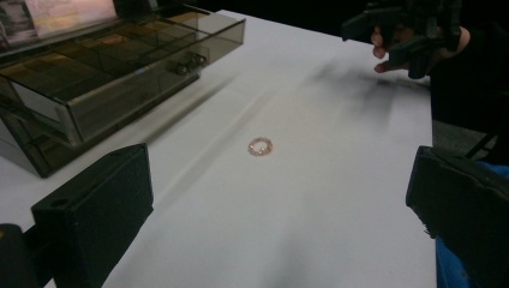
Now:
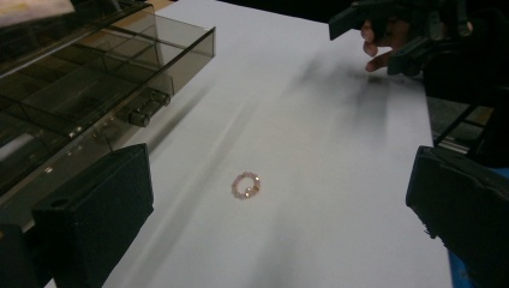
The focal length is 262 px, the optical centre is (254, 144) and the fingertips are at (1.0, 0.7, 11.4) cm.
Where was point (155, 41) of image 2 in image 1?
[195, 30]
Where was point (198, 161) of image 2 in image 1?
[221, 127]
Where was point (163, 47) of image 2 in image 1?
[201, 34]
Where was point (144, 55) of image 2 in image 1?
[186, 38]
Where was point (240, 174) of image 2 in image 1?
[256, 138]
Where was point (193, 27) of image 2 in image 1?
[227, 17]
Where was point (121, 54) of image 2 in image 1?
[169, 35]
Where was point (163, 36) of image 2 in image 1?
[202, 27]
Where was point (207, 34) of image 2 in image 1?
[237, 23]
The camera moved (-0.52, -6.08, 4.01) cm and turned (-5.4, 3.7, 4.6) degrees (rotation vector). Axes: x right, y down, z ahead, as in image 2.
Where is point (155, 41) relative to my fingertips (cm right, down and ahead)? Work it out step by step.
Same point in image 1: (195, 30)
Lens distortion: small
Corrected for the turn = (195, 30) rotated by (5.4, -3.7, -4.6) degrees = (163, 3)
Parallax in y = 3 − 41 = -38 px
Pixels from centre = 3 − 144 = -141 px
Depth = (focal length × move down − pixels from centre × move ahead) / parallax = (262 × (-6.08) − (-141) × 4.01) / (-38) = (-1592.96 − (-565.41)) / (-38) = -1027.55 / (-38) = 27.0 cm
Right of the camera = (x − centre x) × depth / focal length = (155 − 254) × 27.0 / 262 = -10.2 cm
Down from the camera = (y − centre y) × depth / focal length = (41 − 144) × 27.0 / 262 = -10.6 cm
From the fingertips = (right, down, depth) − fingertips = (-10.2, -10.6, 27.0) − (1.0, 0.7, 11.4) = (-11.2, -11.3, 15.6) cm
Between the fingers? no
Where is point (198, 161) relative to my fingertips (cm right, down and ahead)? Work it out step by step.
Same point in image 1: (221, 127)
Lens distortion: small
Corrected for the turn = (221, 127) rotated by (5.4, -3.7, -4.6) degrees = (201, 105)
Parallax in y = 105 − 161 = -56 px
Pixels from centre = 105 − 144 = -39 px
Depth = (focal length × move down − pixels from centre × move ahead) / parallax = (262 × (-6.08) − (-39) × 4.01) / (-56) = (-1592.96 − (-156.39)) / (-56) = -1436.57 / (-56) = 25.7 cm
Right of the camera = (x − centre x) × depth / focal length = (198 − 254) × 25.7 / 262 = -5.5 cm
Down from the camera = (y − centre y) × depth / focal length = (161 − 144) × 25.7 / 262 = 1.7 cm
From the fingertips = (right, down, depth) − fingertips = (-5.5, 1.7, 25.7) − (1.0, 0.7, 11.4) = (-6.5, 1.0, 14.3) cm
Between the fingers? no
